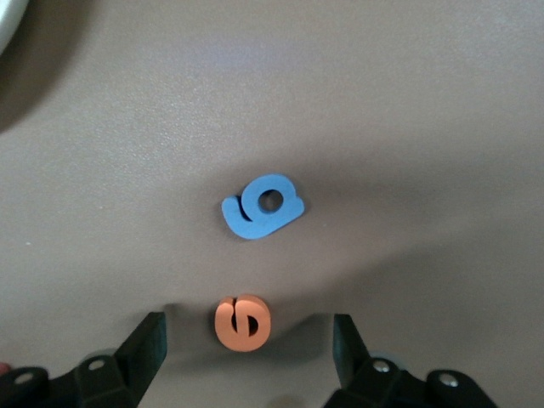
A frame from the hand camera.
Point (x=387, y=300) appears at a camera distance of 157 millimetres.
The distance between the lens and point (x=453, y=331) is 158 millimetres.
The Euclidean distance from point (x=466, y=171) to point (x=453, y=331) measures 78 millimetres.
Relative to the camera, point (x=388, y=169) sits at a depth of 149 millimetres.
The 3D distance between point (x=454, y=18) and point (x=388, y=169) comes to 70 millimetres.
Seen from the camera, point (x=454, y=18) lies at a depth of 141 millimetres.
